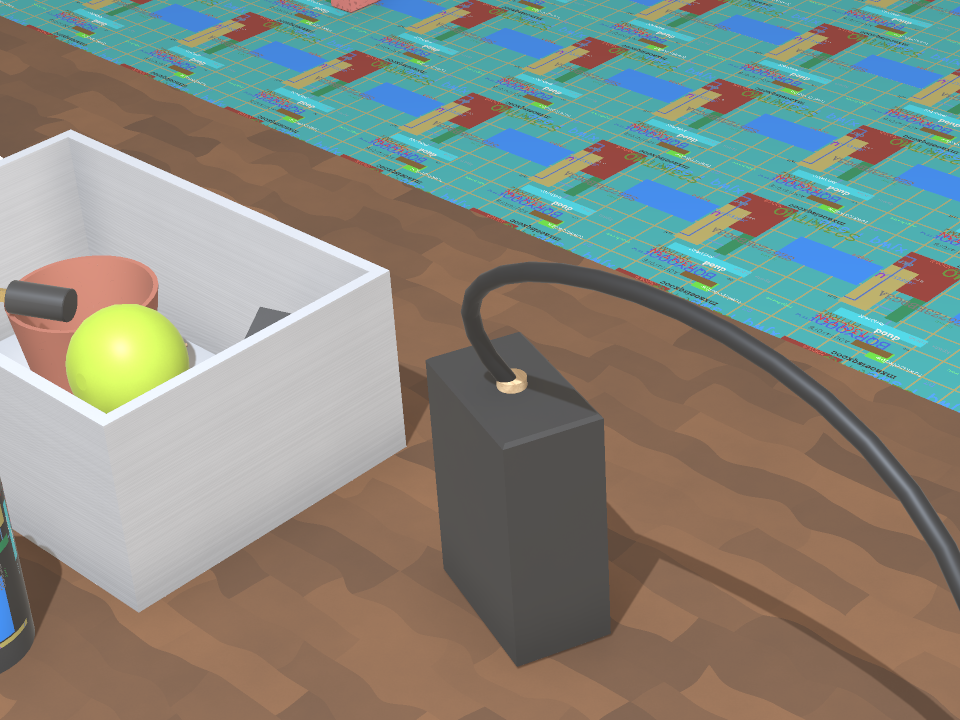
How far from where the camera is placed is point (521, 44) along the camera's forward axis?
325.6cm

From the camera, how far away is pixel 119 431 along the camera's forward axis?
1027 millimetres

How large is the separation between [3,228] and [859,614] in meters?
0.60

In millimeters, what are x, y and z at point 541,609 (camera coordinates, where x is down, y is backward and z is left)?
(125, -1011, -31)

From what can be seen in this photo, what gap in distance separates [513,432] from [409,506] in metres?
0.20

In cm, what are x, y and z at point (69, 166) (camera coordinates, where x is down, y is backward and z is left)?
(-12.6, -131.8, 26.7)

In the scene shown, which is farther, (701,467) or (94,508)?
(701,467)

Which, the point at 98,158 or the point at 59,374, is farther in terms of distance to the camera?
the point at 98,158

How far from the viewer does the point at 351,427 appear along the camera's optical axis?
3.795ft

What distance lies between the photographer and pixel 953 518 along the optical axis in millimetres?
1109

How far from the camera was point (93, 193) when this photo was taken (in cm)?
131.6

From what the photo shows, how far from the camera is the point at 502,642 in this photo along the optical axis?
103.4 cm

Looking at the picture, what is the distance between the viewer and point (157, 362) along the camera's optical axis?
111.5cm

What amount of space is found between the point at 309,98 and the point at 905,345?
1.11 meters

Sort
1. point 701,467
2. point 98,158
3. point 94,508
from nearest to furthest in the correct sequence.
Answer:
point 94,508, point 701,467, point 98,158

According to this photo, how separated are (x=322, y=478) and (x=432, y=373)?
16.1 centimetres

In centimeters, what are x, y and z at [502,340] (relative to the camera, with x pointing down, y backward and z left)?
(-1.0, -103.2, -1.1)

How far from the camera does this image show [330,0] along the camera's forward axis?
11.361ft

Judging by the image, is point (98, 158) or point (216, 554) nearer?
point (216, 554)

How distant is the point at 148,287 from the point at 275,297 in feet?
0.26

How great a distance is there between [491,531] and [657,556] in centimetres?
13.2

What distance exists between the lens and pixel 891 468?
0.76 metres

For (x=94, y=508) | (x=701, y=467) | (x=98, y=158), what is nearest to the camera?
(x=94, y=508)
